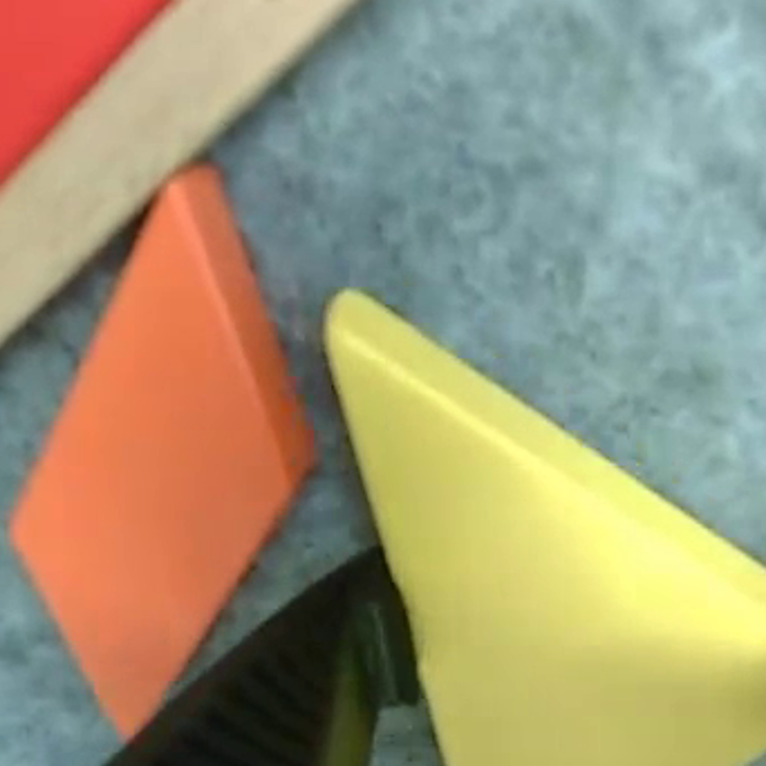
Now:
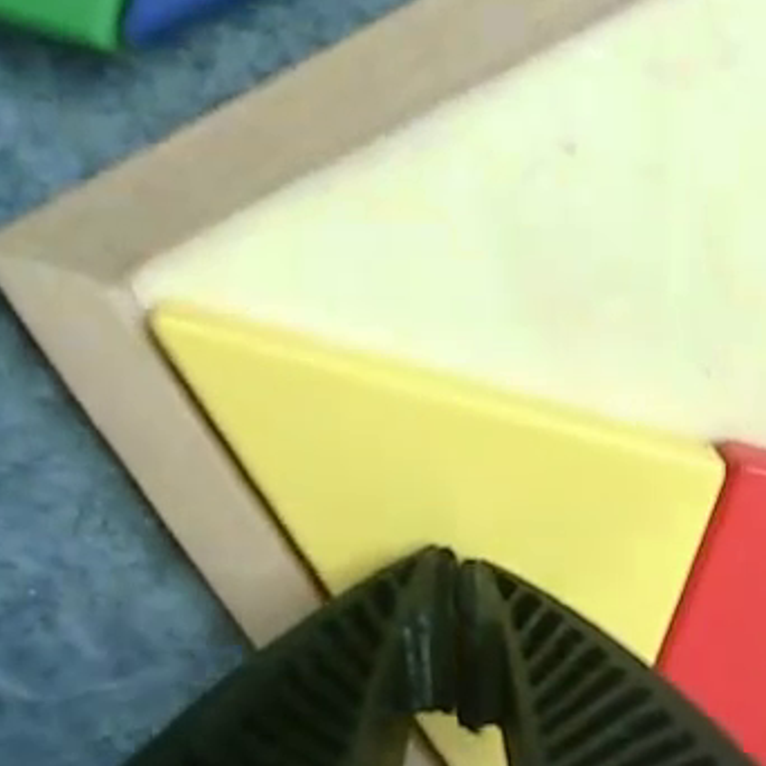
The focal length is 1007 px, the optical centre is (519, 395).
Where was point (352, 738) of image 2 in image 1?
on the gripper
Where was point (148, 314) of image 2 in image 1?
out of view
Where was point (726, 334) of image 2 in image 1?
out of view
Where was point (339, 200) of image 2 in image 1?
out of view
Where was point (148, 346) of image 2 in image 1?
out of view
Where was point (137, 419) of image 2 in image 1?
out of view
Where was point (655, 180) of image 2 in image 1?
out of view
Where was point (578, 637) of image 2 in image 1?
on the gripper
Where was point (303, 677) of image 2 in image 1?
on the gripper
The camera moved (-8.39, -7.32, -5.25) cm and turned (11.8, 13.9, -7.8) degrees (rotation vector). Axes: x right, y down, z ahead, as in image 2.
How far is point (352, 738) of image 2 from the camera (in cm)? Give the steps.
Same point in image 1: it moves with the camera, so can't triangulate
Depth by eye ≈ 9.2 cm
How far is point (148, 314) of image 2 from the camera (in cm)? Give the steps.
Same point in image 1: out of view, so can't triangulate
Depth by eye ≈ 11.2 cm
